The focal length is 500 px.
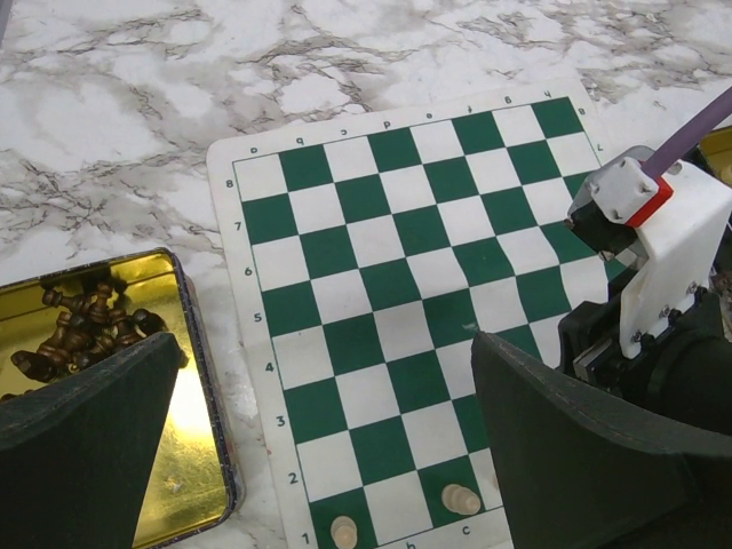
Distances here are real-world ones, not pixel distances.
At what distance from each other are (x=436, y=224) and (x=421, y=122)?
0.309ft

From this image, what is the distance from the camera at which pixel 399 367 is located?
0.349m

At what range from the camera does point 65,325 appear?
1.039ft

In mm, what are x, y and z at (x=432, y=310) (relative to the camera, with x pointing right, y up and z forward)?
(49, -26, 365)

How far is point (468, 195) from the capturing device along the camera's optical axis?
15.75 inches

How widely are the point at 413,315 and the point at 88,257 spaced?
0.792 feet

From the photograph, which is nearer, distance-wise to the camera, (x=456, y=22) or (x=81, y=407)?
(x=81, y=407)

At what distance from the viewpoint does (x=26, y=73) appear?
40.1 centimetres

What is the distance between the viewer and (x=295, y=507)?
1.026ft

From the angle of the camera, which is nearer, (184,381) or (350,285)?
(184,381)

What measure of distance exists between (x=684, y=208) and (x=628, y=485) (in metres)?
0.158

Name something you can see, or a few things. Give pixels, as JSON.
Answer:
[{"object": "gold tin", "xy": [201, 378]}]

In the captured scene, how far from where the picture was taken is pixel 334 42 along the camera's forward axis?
17.31 inches

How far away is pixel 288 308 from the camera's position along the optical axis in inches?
13.96

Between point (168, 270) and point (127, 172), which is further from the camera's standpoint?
point (127, 172)

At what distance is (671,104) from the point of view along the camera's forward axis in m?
0.452

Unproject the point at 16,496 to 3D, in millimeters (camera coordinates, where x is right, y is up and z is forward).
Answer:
(-54, -34, 73)

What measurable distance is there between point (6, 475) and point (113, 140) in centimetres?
37.5
